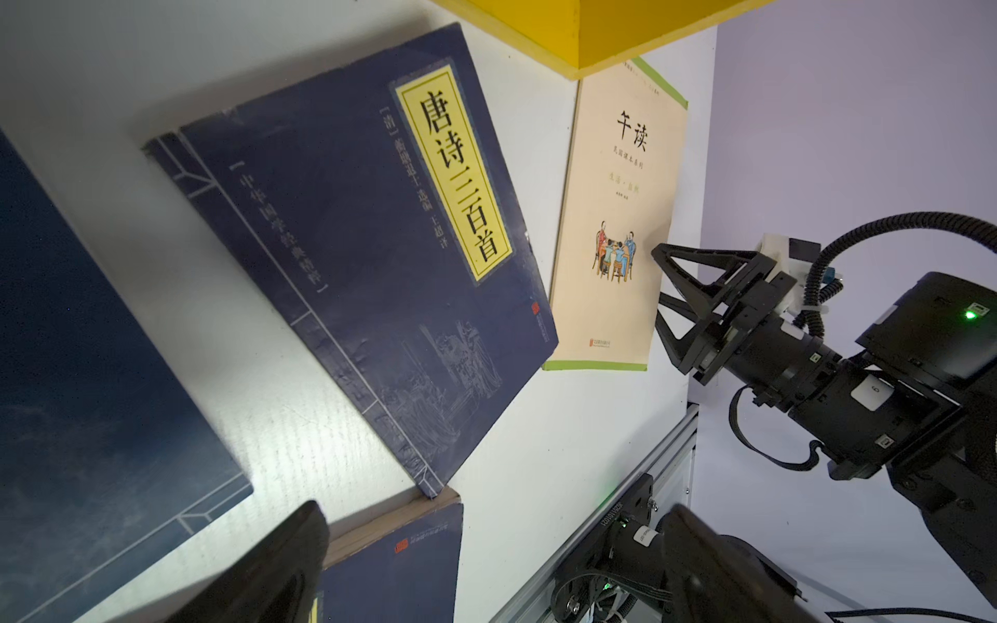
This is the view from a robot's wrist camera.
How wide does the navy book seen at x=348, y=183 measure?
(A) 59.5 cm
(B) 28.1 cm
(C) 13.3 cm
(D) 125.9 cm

C

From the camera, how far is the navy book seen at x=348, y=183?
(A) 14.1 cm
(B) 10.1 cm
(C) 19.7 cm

A

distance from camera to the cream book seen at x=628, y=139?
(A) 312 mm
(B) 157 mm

A

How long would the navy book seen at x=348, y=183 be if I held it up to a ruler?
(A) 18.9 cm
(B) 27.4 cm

A

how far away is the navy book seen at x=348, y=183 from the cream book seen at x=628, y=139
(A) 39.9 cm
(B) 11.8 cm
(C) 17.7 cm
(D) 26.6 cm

D

